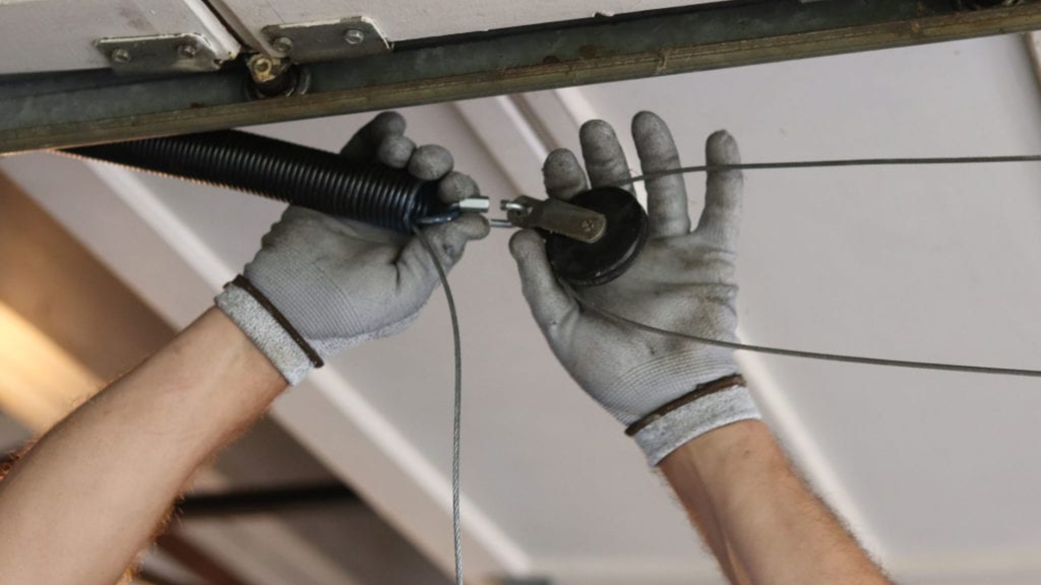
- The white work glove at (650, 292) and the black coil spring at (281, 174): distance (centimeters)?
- 26.8 cm.
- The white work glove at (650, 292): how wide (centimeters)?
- 14.0 cm.
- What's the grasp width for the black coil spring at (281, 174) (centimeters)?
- 3.7 cm.
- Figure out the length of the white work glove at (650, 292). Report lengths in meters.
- 0.231 m.
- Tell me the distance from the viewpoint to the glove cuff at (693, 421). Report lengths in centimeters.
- 125.4 cm.
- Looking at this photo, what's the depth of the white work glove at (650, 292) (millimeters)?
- 1267 mm.
